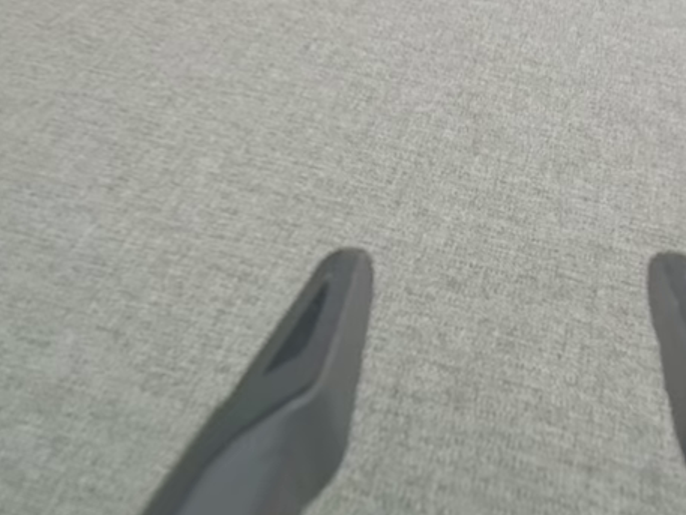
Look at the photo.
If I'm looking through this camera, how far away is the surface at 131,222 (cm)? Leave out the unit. 18.9
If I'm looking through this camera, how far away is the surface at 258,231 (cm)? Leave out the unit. 18.6
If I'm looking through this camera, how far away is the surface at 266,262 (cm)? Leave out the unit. 17.9
